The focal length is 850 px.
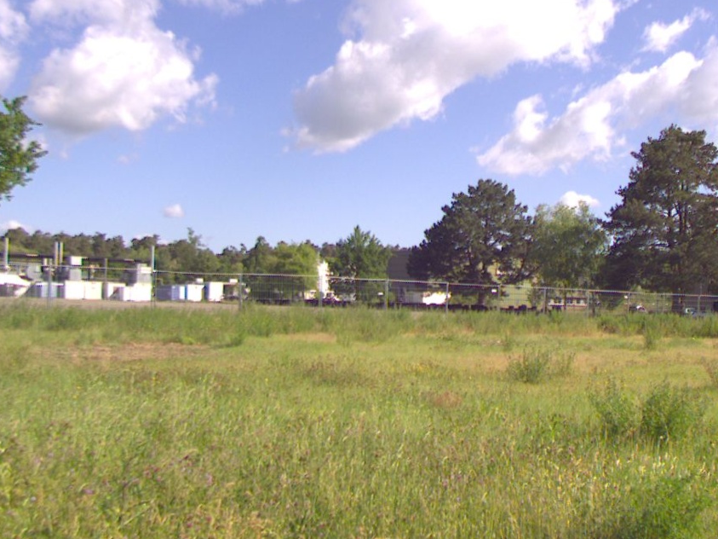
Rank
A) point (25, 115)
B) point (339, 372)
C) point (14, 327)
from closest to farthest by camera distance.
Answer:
point (339, 372) < point (14, 327) < point (25, 115)

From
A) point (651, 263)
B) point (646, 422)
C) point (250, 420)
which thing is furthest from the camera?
point (651, 263)

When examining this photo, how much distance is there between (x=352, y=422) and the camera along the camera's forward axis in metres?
7.20

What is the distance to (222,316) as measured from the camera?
26.2 metres

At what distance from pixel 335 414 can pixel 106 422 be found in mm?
2580

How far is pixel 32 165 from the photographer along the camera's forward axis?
2357 centimetres

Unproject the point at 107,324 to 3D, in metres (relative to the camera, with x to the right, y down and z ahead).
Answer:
(-6.96, 1.50, 24.06)

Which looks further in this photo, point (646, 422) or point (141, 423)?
point (646, 422)

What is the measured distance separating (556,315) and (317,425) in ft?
104

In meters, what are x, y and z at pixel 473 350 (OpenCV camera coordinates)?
(2.79, 1.89, 20.18)

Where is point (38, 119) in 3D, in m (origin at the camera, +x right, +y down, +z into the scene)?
(-8.89, -3.99, 24.33)

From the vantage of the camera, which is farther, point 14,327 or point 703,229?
point 703,229

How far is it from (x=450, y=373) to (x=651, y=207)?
68368 mm

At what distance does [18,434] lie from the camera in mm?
5604

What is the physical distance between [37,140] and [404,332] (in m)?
11.9

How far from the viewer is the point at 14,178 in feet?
75.6

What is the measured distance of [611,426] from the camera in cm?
734

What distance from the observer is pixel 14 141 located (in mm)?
23369

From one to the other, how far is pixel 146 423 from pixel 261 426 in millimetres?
886

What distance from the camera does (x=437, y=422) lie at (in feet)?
27.2

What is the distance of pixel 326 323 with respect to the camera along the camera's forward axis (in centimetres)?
2764

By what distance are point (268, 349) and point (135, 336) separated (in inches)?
197
